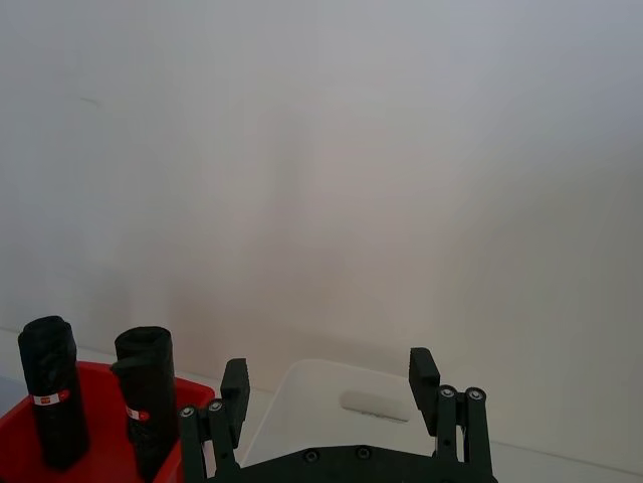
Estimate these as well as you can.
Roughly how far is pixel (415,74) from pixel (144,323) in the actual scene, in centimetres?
about 46.1 centimetres
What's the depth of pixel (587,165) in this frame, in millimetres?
about 372 millimetres
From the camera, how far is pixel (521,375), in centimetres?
about 45.9 centimetres
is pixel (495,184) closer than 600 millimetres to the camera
yes
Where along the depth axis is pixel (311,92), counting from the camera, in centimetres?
about 39.9 centimetres
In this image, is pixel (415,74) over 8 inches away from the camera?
yes
